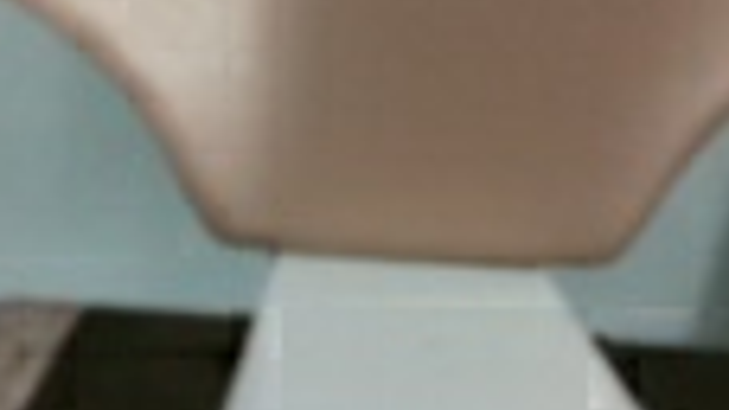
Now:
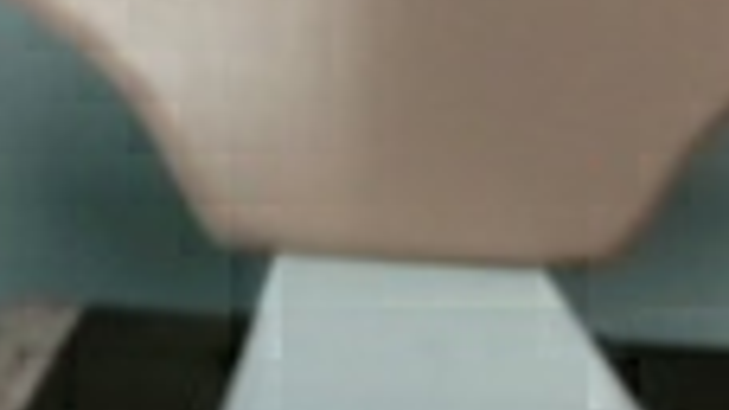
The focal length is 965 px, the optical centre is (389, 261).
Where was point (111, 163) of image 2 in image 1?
out of view
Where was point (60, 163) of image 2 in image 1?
out of view
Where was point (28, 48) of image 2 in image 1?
out of view
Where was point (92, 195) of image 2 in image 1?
out of view
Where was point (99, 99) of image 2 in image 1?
out of view
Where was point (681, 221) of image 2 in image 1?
out of view
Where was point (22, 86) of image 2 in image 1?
out of view
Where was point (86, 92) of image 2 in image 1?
out of view
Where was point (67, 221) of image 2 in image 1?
out of view
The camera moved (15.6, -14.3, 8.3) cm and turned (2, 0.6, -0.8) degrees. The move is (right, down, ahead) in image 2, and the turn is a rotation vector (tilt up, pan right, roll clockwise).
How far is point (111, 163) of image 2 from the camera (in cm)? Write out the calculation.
Same point in image 1: out of view, so can't triangulate
Depth by eye ≈ 12.3 cm
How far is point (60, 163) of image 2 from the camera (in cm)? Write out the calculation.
Same point in image 1: out of view, so can't triangulate
Depth by eye ≈ 12.3 cm
